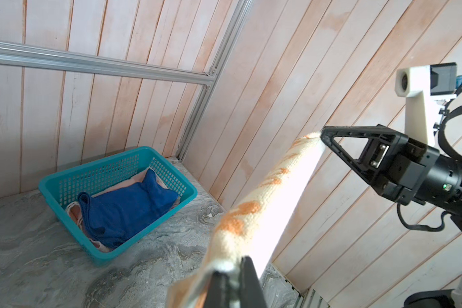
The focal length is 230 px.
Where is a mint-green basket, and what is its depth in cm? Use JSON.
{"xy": [91, 178], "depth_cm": 65.3}
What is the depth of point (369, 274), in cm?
71.6
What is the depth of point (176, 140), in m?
1.007
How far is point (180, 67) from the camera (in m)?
0.786
